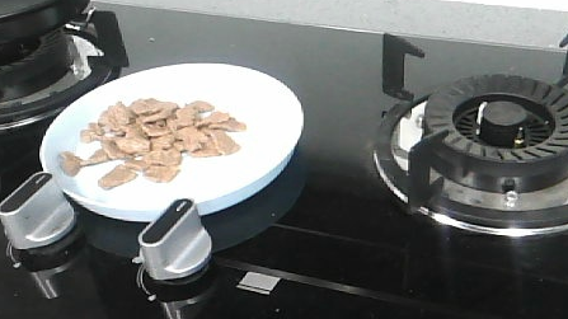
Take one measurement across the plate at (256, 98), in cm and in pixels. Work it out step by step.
Actual span ~ 18.0 cm
Edges: (40, 157), (301, 126)
Span in the image = sqrt((301 - 40)**2 + (157 - 126)**2) = 263 px
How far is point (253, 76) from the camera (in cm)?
50.6
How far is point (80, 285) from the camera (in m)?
0.375
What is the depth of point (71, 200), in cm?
42.2
